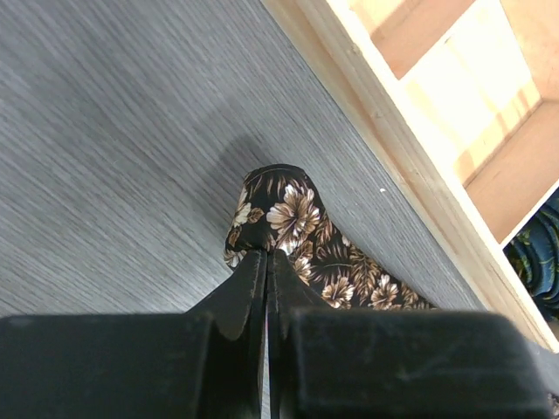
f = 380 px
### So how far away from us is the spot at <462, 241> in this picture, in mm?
Roughly 216 millimeters from the viewpoint.

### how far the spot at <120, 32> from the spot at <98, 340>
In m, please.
My estimate is 0.156 meters.

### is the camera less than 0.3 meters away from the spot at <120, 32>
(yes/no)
yes

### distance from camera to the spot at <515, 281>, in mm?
Approximately 211 millimeters.

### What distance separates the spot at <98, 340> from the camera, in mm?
Its depth is about 32 millimeters.

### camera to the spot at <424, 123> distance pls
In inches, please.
Its depth is about 8.5 inches.

